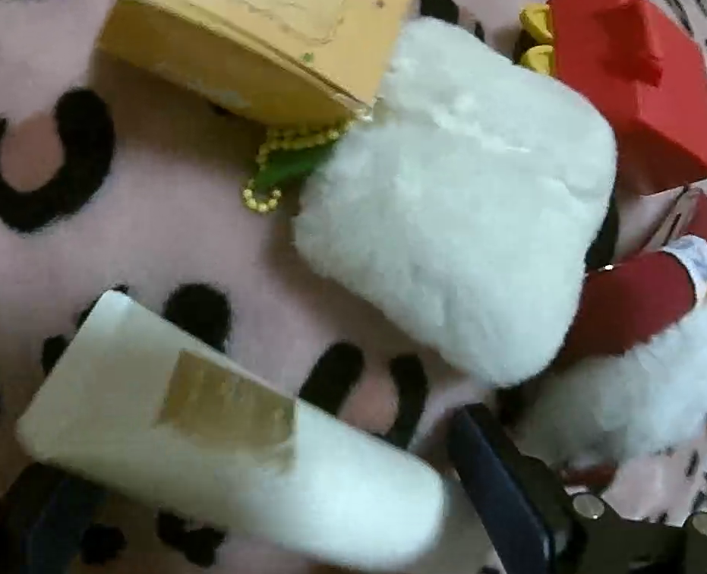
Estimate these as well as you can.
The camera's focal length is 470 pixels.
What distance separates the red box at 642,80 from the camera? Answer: 0.096 m
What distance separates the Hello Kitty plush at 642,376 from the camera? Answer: 0.083 m
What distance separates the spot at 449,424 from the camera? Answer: 0.109 m
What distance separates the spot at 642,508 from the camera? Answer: 0.143 m
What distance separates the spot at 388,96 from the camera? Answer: 0.082 m
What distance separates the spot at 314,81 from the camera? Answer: 0.068 m
